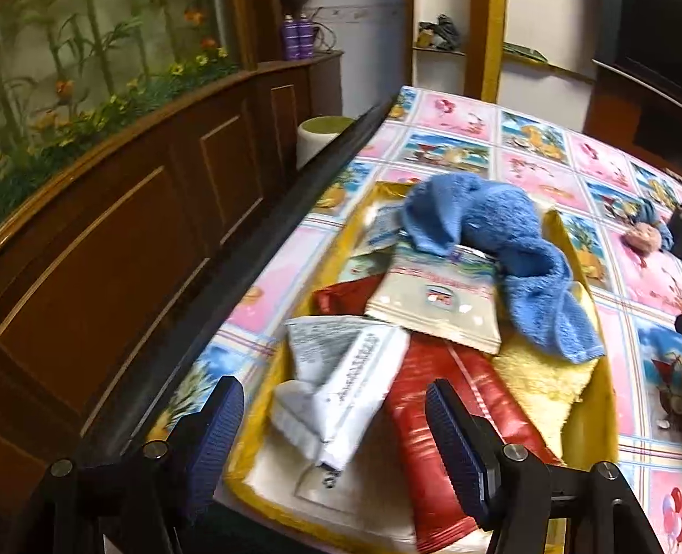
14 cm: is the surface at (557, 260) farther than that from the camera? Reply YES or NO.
YES
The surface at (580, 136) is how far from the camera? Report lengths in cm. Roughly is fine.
51 cm
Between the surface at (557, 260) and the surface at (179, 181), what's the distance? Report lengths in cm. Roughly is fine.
106 cm
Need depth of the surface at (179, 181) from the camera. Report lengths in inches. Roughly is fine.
38 in
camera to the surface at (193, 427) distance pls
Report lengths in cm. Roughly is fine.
8 cm
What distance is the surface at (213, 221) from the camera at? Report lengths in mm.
1186 mm
